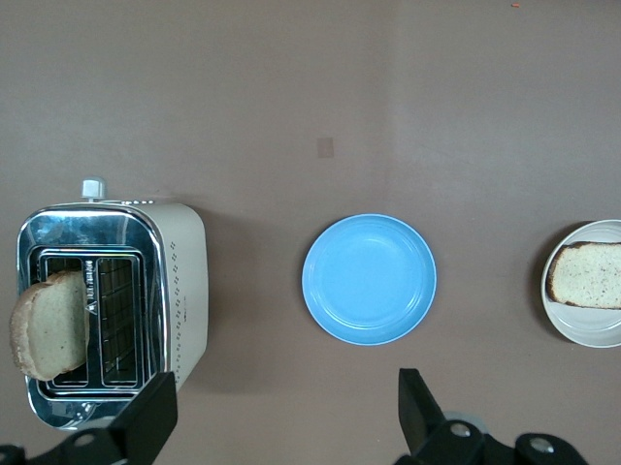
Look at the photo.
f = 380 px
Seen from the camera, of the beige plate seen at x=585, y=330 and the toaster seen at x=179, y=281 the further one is the beige plate.
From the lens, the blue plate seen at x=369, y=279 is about 571 millimeters away.
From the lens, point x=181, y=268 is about 439 millimeters away.
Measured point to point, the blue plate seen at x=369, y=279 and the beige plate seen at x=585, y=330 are 347 millimeters apart.
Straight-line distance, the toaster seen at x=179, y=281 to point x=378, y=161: 325 millimeters.
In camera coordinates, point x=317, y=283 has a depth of 567 millimeters.
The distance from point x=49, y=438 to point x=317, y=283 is 497 millimeters.
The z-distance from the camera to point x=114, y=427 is 114 millimeters.
